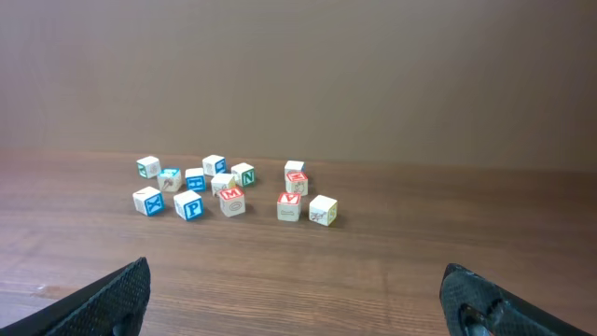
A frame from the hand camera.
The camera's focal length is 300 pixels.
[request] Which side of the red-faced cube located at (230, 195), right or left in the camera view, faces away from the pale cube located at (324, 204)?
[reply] left
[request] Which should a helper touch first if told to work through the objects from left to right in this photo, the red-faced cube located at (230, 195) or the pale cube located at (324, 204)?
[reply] the red-faced cube
